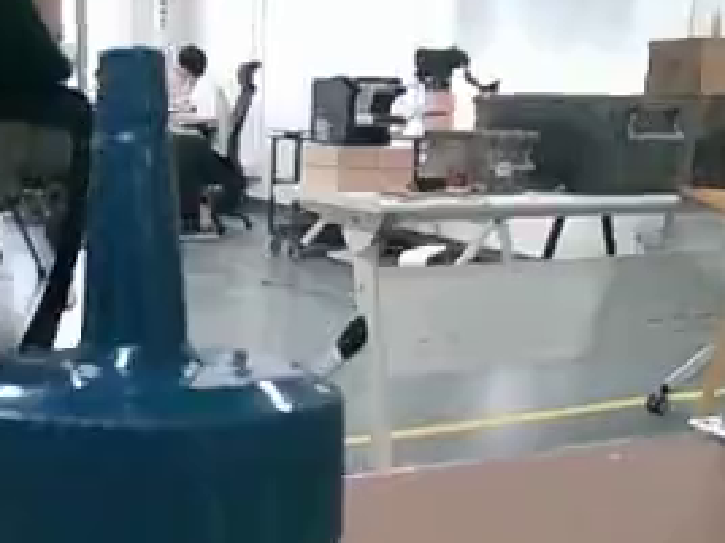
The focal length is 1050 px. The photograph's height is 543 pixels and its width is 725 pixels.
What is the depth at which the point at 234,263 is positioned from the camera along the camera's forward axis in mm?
5358

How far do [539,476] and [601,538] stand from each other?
86 millimetres

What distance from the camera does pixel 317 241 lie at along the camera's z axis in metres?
5.59

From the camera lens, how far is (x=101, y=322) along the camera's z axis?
4.04 inches

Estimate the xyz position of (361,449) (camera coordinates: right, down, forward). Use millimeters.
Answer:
(-8, 490, 2855)

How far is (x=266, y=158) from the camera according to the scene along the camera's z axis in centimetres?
579.8

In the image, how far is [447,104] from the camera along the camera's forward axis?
4787mm

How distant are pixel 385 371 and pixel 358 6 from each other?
3623 mm

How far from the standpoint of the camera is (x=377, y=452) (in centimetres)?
257.5

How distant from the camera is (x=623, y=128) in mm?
2540

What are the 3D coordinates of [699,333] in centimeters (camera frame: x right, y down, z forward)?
(89.7, 17.7, 296.6)

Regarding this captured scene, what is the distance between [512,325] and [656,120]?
56.9cm

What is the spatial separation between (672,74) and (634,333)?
712mm

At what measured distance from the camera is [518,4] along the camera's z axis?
5079 mm

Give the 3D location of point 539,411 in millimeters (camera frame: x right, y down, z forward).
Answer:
(539, 443, 3323)

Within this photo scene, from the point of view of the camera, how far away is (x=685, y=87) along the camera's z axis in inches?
114.71
